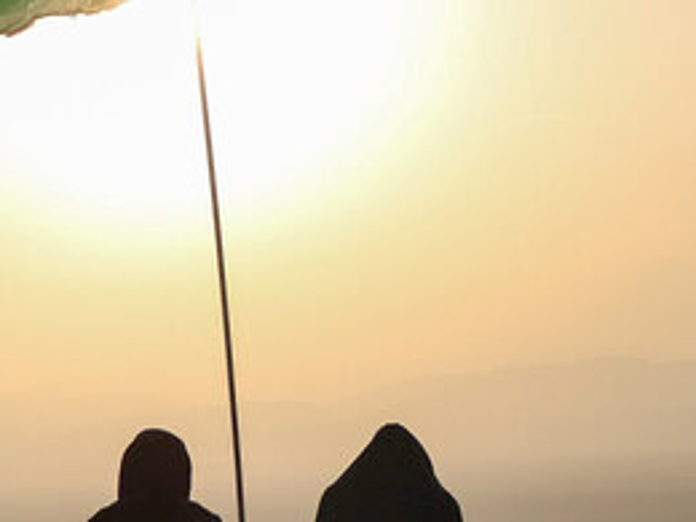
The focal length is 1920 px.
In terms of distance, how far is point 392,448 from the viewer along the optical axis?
51.7ft

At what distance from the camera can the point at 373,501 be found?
1550cm

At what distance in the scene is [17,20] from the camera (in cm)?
1816

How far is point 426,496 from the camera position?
15488mm

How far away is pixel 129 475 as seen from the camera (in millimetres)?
14975

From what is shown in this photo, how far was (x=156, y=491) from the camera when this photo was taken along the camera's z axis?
48.9 ft

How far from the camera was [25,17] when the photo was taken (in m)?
18.1
